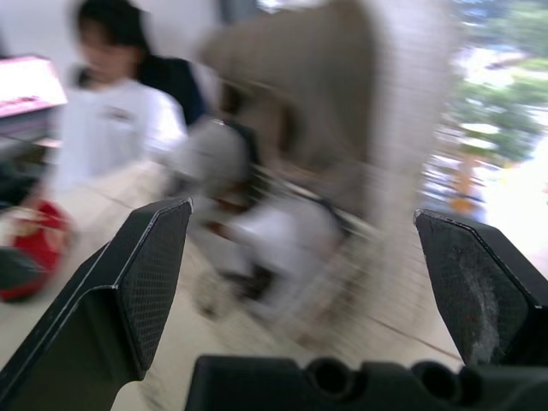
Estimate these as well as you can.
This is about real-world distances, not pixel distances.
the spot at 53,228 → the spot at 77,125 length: 55.4 cm
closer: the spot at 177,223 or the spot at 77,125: the spot at 177,223
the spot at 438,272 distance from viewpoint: 8.6 cm
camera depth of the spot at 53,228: 46.1 cm
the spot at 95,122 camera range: 89.3 cm
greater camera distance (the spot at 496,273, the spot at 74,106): the spot at 74,106
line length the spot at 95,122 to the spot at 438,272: 99.4 cm
